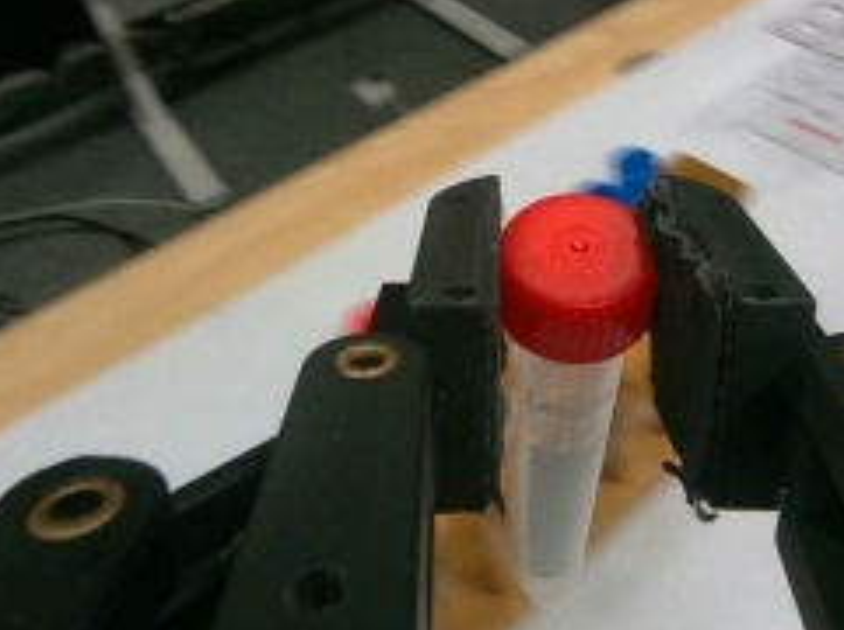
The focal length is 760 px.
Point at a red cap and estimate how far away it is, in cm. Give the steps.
Pixel: (572, 257)
Edges: (577, 194), (577, 362)
Span in pixels = 362 − 194 = 168 px
Actual span ≈ 2.2 cm
Distance = focal length × actual span ÷ span in pixels = 760 × 2.2 ÷ 168 = 10.0 cm
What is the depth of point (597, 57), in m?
0.594
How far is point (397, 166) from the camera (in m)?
0.519
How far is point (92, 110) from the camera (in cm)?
180.4
